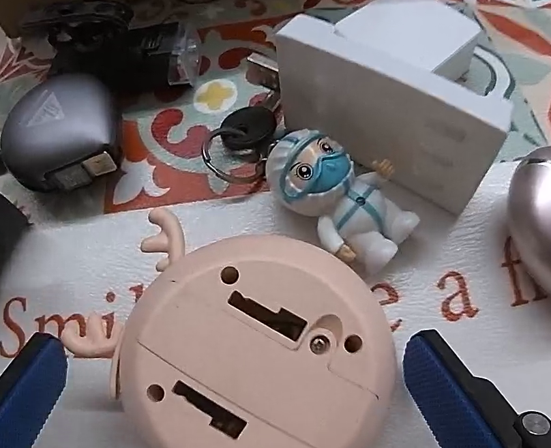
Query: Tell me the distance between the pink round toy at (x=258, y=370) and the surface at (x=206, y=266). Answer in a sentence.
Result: Between the pink round toy at (x=258, y=370) and the surface at (x=206, y=266), the distance is 2.8 cm.
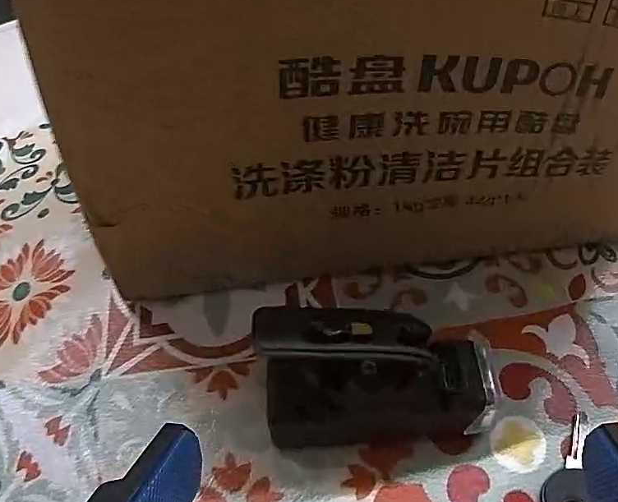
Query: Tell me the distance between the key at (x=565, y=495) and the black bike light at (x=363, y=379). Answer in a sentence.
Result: Between the key at (x=565, y=495) and the black bike light at (x=363, y=379), the distance is 7.4 cm.
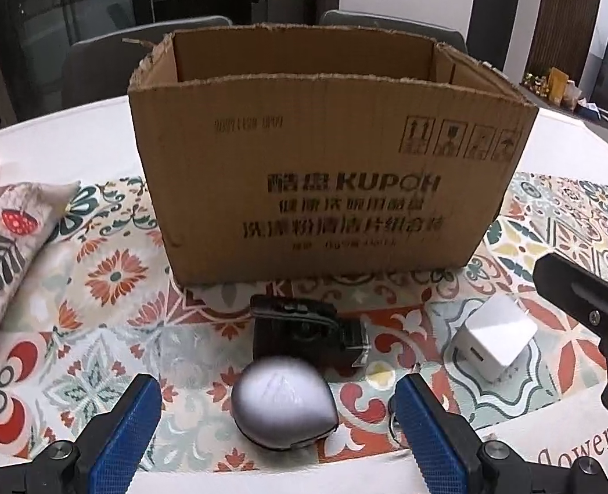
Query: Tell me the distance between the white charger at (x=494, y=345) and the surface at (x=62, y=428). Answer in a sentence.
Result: Between the white charger at (x=494, y=345) and the surface at (x=62, y=428), the distance is 28.0 cm.
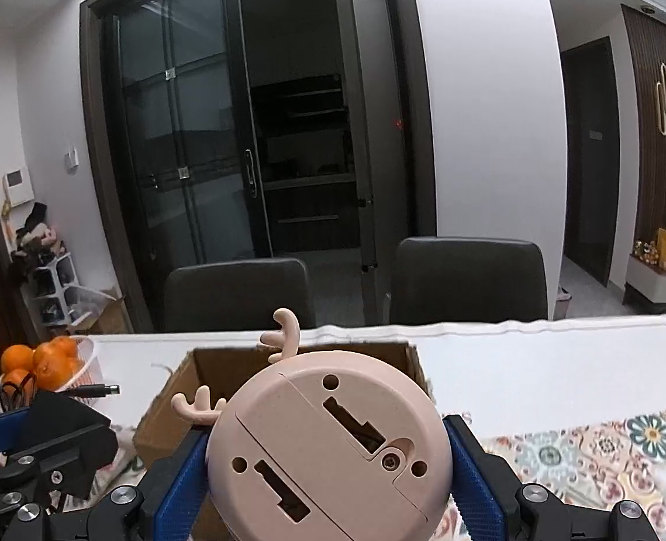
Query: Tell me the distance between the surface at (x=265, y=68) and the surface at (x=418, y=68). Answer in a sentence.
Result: Between the surface at (x=265, y=68) and the surface at (x=418, y=68), the distance is 238.4 cm.
